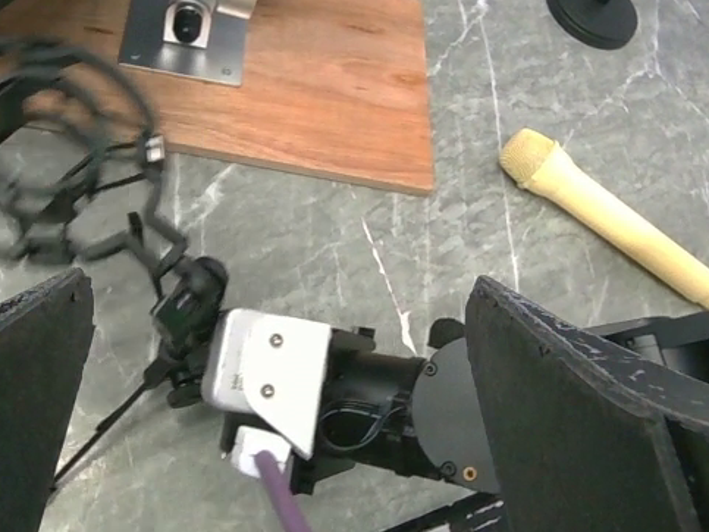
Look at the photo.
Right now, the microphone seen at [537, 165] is 43.9 cm from the gripper tips.
